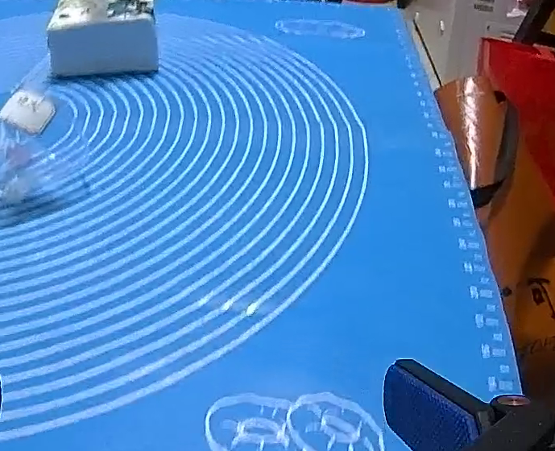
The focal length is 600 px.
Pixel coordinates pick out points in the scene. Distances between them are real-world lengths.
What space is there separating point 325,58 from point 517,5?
101.0 cm

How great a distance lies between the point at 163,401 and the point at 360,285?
0.115 meters

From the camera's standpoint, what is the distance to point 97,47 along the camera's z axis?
46.5 cm

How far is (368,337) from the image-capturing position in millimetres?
271

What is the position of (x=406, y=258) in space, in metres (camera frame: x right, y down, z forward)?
(0.069, 0.018, 0.316)

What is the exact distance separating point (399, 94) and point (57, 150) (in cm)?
27.2

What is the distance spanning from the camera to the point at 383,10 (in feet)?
2.190

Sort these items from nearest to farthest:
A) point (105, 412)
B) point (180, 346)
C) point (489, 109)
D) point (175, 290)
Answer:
point (105, 412)
point (180, 346)
point (175, 290)
point (489, 109)

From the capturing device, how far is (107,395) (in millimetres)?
235

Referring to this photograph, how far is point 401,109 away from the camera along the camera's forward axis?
0.459 m

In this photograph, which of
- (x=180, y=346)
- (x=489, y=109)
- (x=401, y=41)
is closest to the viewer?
(x=180, y=346)

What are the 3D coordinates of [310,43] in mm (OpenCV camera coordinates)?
(34, -174, 559)

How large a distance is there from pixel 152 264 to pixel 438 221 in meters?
0.166

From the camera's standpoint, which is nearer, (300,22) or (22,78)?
(22,78)

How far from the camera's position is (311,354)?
26.1 cm

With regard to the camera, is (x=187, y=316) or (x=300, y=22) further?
(x=300, y=22)

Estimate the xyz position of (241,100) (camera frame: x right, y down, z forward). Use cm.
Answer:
(-2.7, -9.6, 45.5)

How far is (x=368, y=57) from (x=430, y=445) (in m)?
0.475

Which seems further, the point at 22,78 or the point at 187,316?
the point at 22,78

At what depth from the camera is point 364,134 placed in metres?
0.418

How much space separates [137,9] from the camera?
469 mm

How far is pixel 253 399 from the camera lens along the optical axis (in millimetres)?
240
